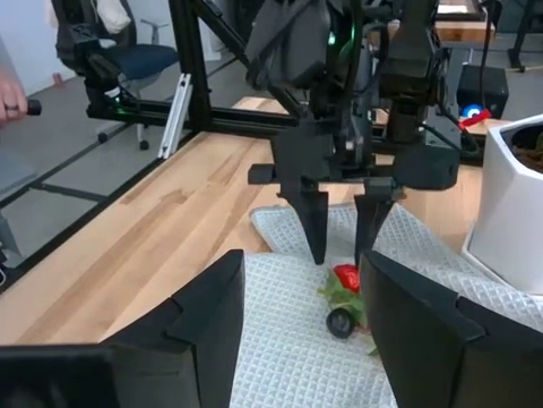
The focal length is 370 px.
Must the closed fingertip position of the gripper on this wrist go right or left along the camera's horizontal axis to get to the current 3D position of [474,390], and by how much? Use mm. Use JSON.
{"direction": "right", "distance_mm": 19}

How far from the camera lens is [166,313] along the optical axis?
0.227 ft

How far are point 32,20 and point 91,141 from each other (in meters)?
1.58

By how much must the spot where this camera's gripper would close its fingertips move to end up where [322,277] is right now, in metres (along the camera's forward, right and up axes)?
(0.254, 0.039, -0.054)

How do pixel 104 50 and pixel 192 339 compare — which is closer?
pixel 192 339

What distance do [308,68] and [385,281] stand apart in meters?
0.20

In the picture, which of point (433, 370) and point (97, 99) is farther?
point (97, 99)

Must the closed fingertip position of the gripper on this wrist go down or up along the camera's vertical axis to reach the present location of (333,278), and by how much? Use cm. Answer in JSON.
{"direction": "down", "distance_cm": 5.1}

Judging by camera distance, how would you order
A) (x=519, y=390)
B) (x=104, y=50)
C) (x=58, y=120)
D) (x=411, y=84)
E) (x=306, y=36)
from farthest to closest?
(x=58, y=120)
(x=104, y=50)
(x=411, y=84)
(x=306, y=36)
(x=519, y=390)

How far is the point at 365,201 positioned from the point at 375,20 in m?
0.14

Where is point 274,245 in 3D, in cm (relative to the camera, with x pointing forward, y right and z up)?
(41.0, 0.3, -4.6)

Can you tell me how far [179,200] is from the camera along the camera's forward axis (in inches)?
20.15

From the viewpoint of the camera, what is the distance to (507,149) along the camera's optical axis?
0.957 ft

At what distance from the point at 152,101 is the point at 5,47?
10.841ft

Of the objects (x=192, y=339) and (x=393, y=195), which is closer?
(x=192, y=339)

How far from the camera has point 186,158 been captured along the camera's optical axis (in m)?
0.61

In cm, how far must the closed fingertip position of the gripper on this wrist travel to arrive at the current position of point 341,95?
20.0

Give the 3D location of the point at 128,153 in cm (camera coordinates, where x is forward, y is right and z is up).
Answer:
(244.5, -94.8, 33.4)

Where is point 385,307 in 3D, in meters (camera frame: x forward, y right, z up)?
(0.087, 0.027, -0.025)

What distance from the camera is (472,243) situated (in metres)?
0.36

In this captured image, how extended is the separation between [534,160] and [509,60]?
3.94 metres

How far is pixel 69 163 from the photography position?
2.42m

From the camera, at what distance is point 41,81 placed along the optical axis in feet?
11.56

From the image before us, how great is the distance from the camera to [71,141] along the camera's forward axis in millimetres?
2672

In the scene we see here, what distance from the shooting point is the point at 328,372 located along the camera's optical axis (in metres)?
0.29

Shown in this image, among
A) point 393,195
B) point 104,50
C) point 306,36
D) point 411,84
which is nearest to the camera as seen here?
point 306,36

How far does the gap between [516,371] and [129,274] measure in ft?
1.32
